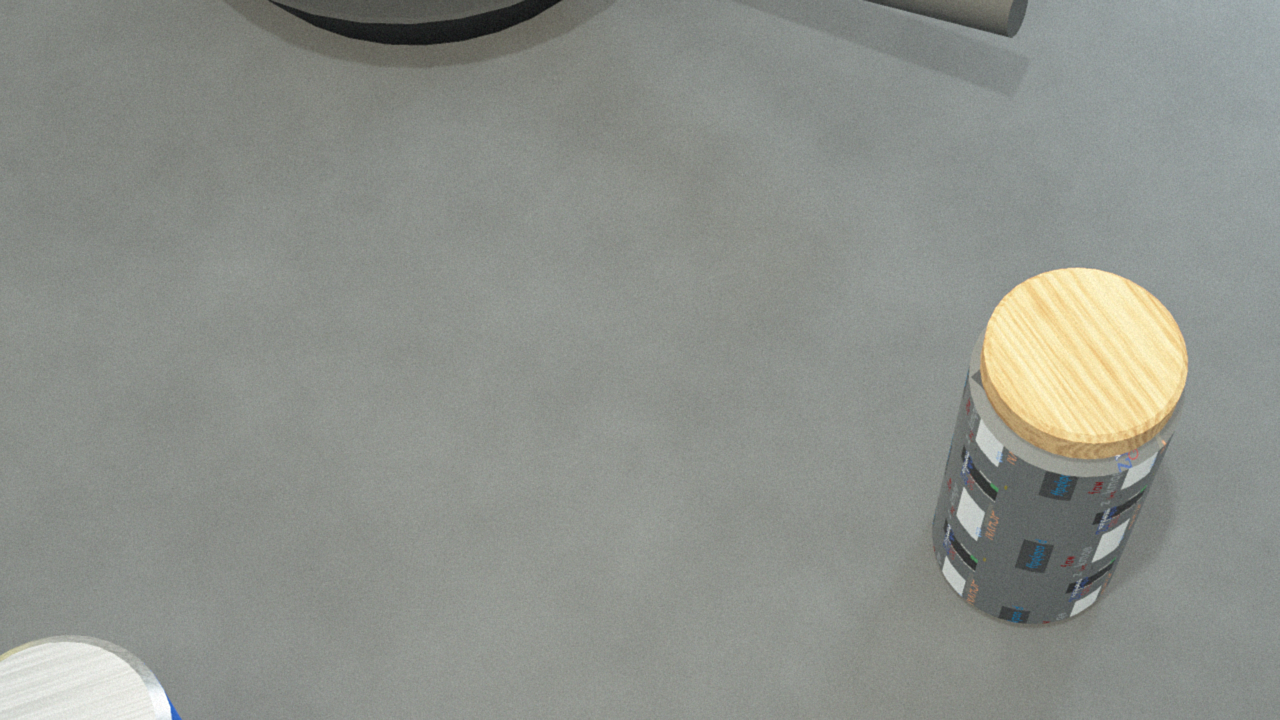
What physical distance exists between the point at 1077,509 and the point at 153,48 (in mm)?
467

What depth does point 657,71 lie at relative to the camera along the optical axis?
0.92 metres

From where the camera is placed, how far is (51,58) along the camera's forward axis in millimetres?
925

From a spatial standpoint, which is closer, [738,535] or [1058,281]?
[1058,281]

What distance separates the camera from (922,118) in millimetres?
899

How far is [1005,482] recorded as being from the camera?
0.69m

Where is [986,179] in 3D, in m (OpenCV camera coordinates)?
(0.146, -0.076, 0.883)

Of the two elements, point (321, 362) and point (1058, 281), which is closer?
point (1058, 281)

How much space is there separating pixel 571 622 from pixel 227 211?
0.24m

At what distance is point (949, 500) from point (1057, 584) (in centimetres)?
4.8

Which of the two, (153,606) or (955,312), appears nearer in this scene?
(153,606)

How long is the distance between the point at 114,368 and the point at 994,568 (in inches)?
14.14

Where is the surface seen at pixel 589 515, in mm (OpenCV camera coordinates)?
(-19, 60, 810)

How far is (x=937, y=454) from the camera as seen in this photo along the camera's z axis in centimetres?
82.0

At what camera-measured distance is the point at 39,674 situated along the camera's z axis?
0.67 m

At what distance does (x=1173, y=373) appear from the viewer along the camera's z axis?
0.67 metres

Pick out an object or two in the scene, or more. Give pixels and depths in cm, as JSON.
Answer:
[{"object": "jar", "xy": [1057, 443], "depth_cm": 66.2}]

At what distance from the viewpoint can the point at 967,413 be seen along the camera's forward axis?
69.7 cm
